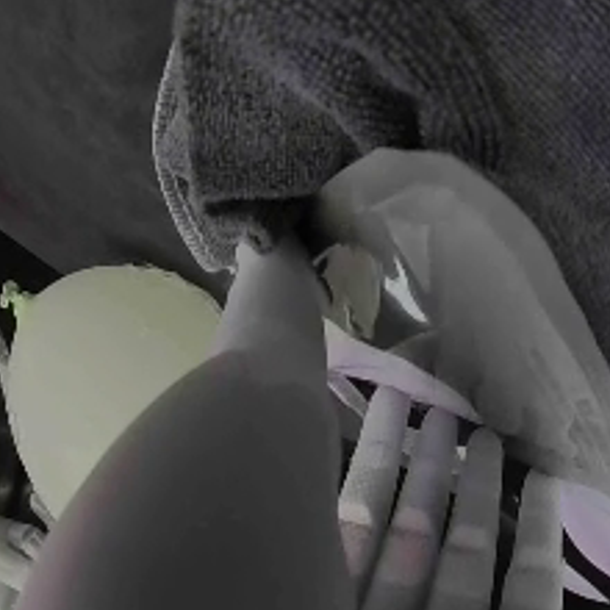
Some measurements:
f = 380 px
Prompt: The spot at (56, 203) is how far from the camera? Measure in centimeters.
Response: Somewhere near 24.9 cm.

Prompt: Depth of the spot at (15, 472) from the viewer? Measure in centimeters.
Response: I'd estimate 92.1 cm.

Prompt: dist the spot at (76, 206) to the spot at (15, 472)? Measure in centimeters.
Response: Best guess: 112.3 cm.

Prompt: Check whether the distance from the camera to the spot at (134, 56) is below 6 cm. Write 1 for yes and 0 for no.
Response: 0

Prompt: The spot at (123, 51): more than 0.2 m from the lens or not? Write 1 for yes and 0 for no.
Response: 0

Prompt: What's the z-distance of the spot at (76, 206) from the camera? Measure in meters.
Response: 0.235 m, roughly.

